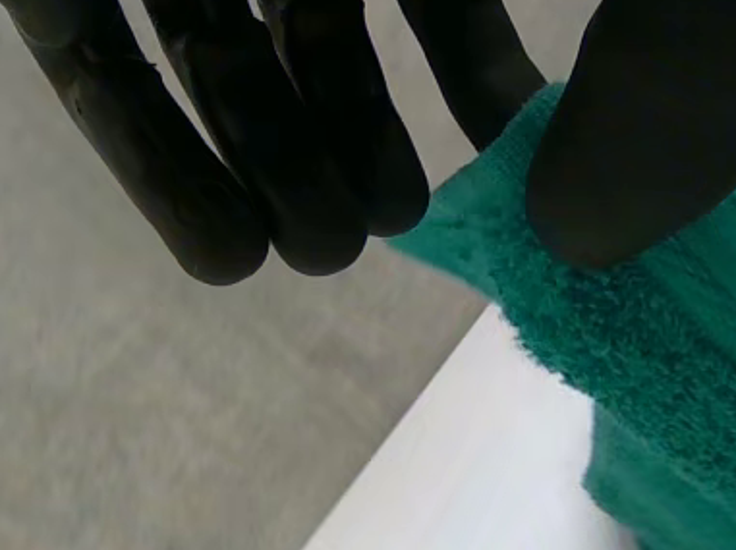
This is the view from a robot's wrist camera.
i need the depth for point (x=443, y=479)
Roughly 64.6 cm

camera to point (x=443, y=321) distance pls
Roughly 83.3 cm

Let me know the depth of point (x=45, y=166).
Roughly 67.2 cm

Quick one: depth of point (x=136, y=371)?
Roughly 69.4 cm

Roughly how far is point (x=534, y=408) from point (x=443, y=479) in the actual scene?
Roughly 10.1 cm

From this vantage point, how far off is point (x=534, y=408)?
Roughly 62.1 cm

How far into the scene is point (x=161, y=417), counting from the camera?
Roughly 70.1 cm

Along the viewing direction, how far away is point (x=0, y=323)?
Roughly 65.1 cm

